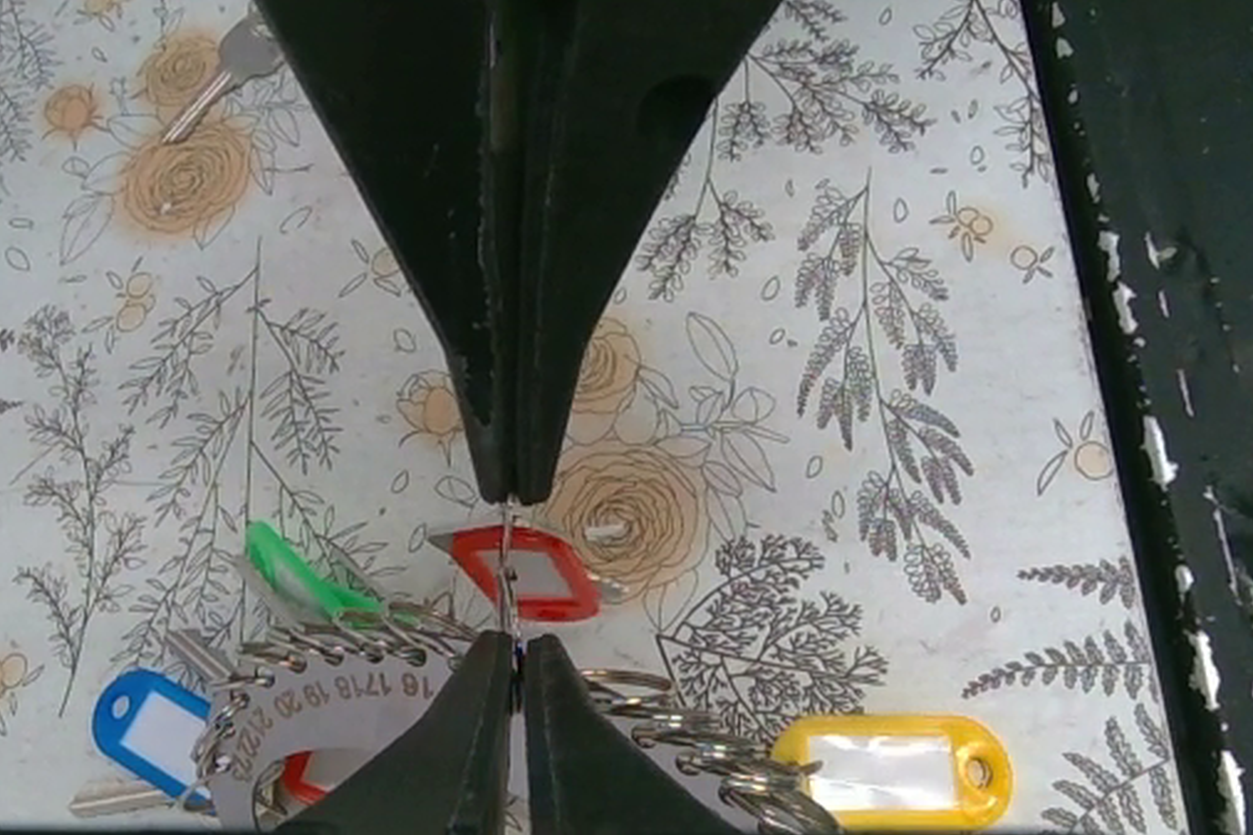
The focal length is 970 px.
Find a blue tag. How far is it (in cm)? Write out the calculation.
Pixel: (149, 722)
Opposite edges: (130, 768), (176, 683)
Size in pixels = sqrt((176 - 130)^2 + (768 - 683)^2) = 97 px
True size: about 2.2 cm
Depth = focal length * true size / size in pixels = 970 * 2.2 / 97 = 22.0 cm
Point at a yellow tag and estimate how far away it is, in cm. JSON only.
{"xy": [892, 771], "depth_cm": 18.9}
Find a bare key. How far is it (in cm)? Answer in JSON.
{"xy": [248, 53], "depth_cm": 29.4}
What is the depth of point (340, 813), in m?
0.08
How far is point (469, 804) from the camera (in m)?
0.08
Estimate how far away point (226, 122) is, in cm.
28.7
